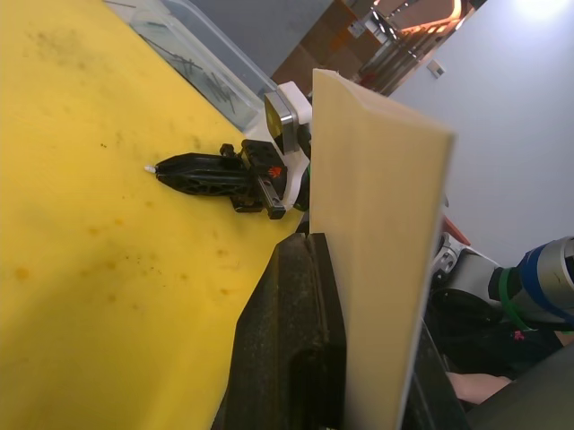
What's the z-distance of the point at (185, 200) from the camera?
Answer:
~0.254 metres
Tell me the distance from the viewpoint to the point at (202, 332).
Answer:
~0.198 metres
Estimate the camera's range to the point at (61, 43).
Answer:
~0.265 metres
